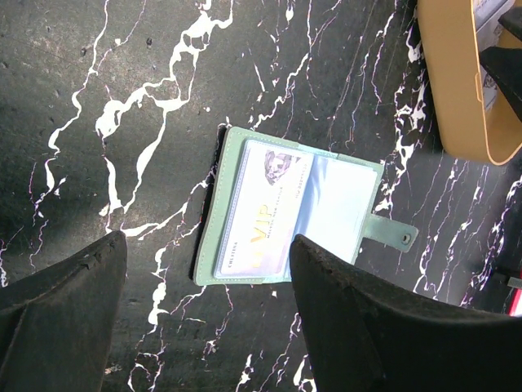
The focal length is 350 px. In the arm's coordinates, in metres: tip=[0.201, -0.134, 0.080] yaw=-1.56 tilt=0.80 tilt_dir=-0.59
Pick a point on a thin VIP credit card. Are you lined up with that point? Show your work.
Thin VIP credit card: at (275, 167)
Where the gripper would land if lowered straight down: (150, 205)
Error right in the picture: about 0.083 m
Error up in the picture: about 0.017 m
Picture right, in the arm's axes = (cos(yaw), sin(yaw)) = (cos(-1.56), sin(-1.56)) = (0.011, -1.000)
Picture up, in the arm's axes = (-sin(yaw), cos(yaw)) = (1.000, 0.011)
Move = error right * picture right + error up * picture up = 0.083 * (0.011, -1.000) + 0.017 * (1.000, 0.011) = (0.018, -0.083) m
New position = tip + move = (0.201, -0.134) + (0.018, -0.083) = (0.219, -0.217) m
Length of the move = sqrt(0.018^2 + (-0.083)^2) = 0.085 m
Lined up (within 0.02 m)? 0.085 >= 0.02, so no
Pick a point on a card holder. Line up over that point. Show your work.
Card holder: at (294, 189)
Where the gripper would land if lowered straight down: (150, 205)
Error right in the picture: about 0.101 m
Error up in the picture: about 0.000 m
Picture right, in the arm's axes = (cos(yaw), sin(yaw)) = (cos(-1.56), sin(-1.56)) = (0.011, -1.000)
Picture up, in the arm's axes = (-sin(yaw), cos(yaw)) = (1.000, 0.011)
Move = error right * picture right + error up * picture up = 0.101 * (0.011, -1.000) + 0.000 * (1.000, 0.011) = (0.001, -0.101) m
New position = tip + move = (0.201, -0.134) + (0.001, -0.101) = (0.202, -0.235) m
Length of the move = sqrt(0.001^2 + (-0.101)^2) = 0.101 m
Already lined up (within 0.02 m)? 0.101 >= 0.02, so no
